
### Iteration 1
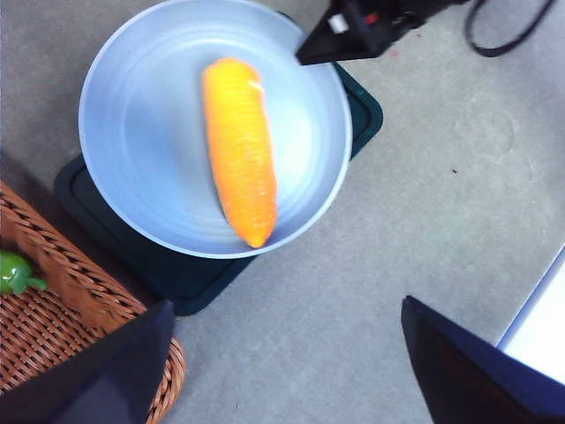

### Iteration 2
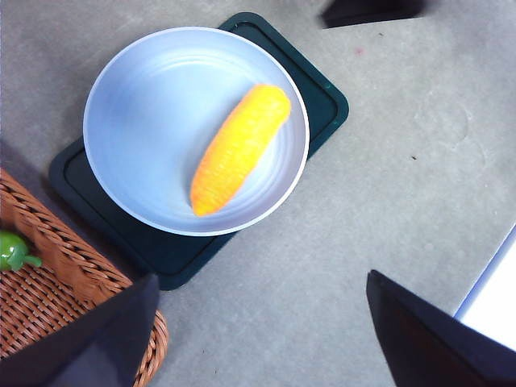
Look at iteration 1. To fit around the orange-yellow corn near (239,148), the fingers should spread 4.7 cm.
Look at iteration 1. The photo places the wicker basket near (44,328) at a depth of 29.9 cm.
